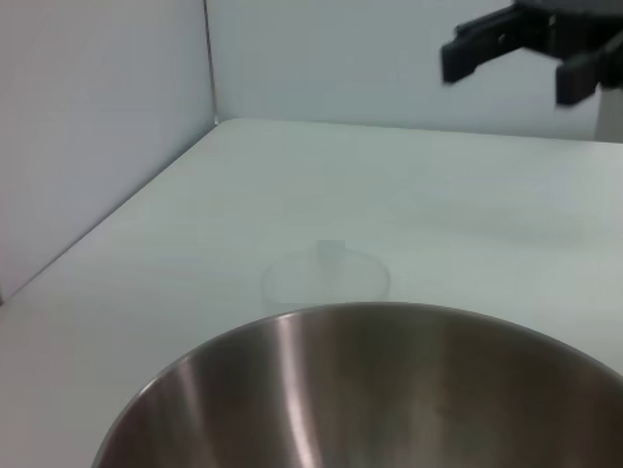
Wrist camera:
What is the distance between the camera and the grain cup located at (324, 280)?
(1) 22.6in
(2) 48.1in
1
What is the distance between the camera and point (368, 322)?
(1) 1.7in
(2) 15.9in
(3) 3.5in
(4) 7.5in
2
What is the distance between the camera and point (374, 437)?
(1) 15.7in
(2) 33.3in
1
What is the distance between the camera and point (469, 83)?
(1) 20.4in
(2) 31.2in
2
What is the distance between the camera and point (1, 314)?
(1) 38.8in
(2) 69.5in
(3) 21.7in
3
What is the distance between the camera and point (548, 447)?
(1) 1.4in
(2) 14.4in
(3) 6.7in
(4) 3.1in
2
